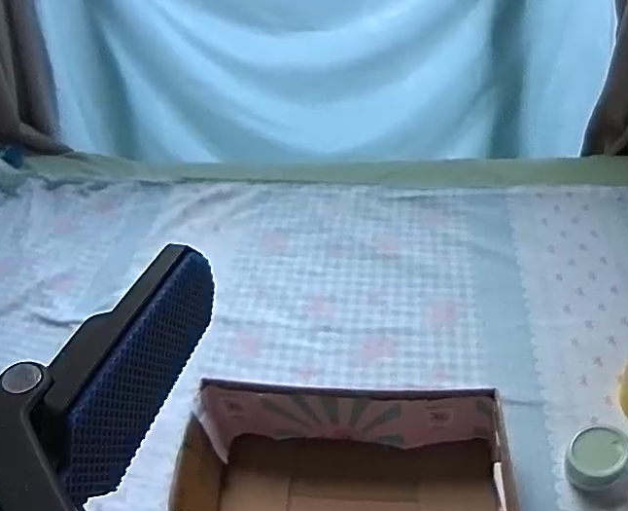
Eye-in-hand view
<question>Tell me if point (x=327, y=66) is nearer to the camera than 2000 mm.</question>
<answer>Yes.</answer>
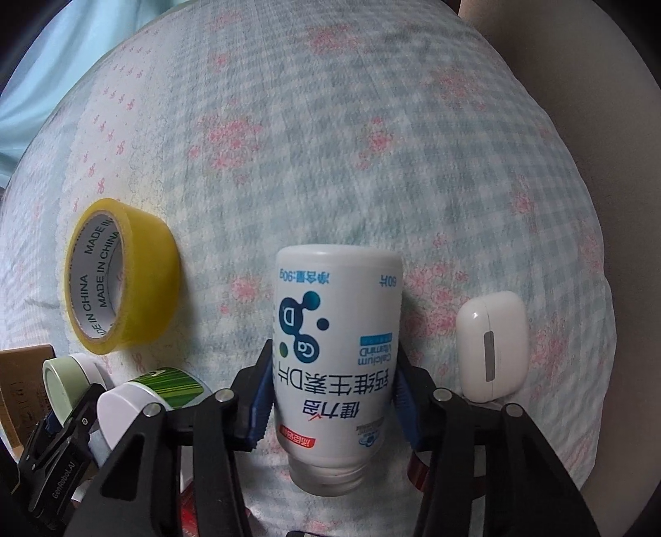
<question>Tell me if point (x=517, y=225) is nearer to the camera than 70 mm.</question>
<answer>No.</answer>
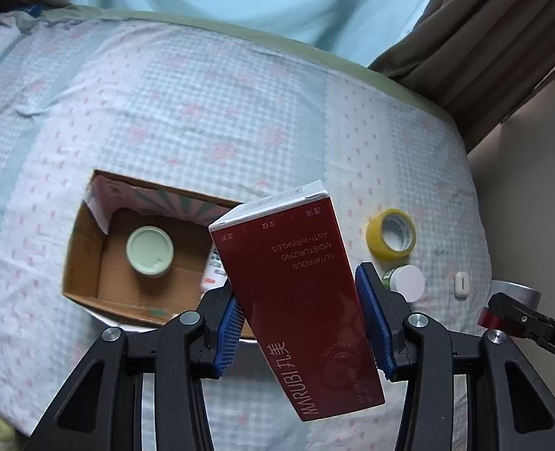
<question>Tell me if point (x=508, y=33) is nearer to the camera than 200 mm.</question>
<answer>No.</answer>
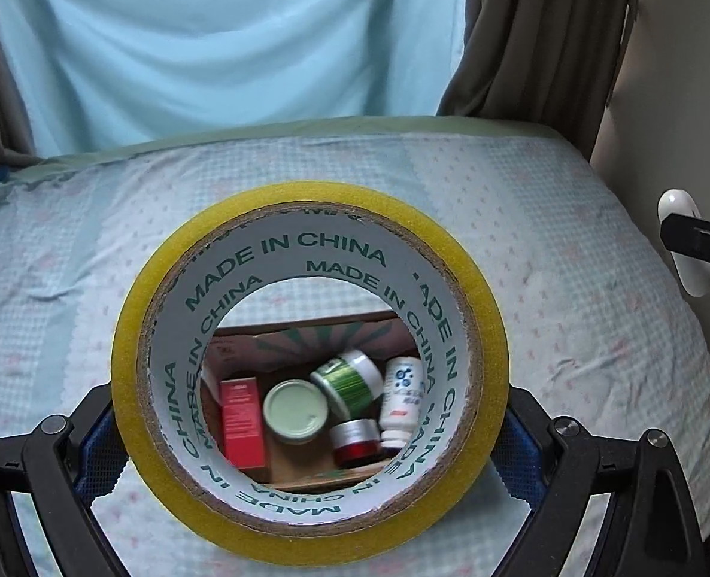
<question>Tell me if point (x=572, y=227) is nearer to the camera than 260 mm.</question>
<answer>No.</answer>
